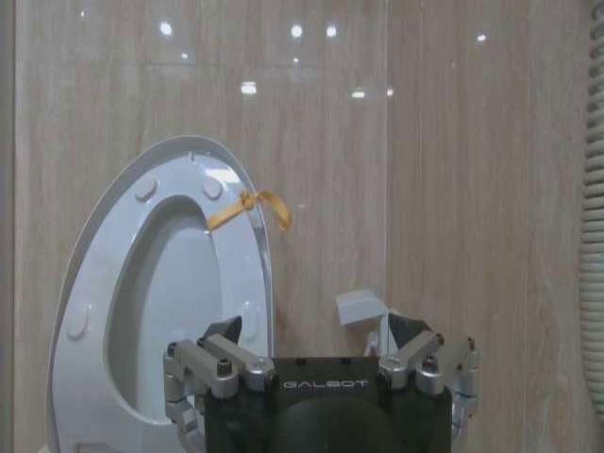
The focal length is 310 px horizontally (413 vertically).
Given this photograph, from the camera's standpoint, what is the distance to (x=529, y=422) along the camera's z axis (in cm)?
29.5

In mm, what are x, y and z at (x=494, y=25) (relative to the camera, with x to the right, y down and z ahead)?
(237, -191, 373)

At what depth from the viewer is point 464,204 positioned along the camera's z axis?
1.422 ft

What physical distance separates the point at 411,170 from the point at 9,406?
3.502 feet

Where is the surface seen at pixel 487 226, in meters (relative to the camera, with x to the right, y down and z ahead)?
(0.229, -0.004, 0.376)

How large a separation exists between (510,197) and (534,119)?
0.066m

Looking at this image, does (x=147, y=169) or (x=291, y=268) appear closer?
(x=147, y=169)

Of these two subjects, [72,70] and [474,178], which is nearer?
[474,178]

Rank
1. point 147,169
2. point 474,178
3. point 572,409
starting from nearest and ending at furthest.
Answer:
1. point 572,409
2. point 474,178
3. point 147,169

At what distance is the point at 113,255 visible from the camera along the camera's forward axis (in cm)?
55.8

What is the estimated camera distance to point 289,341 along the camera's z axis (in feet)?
2.688

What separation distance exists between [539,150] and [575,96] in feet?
0.153

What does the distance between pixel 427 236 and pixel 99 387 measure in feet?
1.979

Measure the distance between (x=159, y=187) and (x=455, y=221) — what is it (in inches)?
20.83

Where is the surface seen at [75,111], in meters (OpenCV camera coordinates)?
(-0.638, -0.250, 0.849)

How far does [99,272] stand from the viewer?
55.0cm

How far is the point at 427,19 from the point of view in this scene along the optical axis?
1.901ft

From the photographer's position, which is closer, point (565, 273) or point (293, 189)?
point (565, 273)

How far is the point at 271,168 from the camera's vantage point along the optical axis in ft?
2.806

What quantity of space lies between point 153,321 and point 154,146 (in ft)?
0.887

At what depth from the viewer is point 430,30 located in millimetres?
572

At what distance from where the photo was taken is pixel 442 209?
0.505 metres

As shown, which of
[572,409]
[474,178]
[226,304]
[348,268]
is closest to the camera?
[572,409]
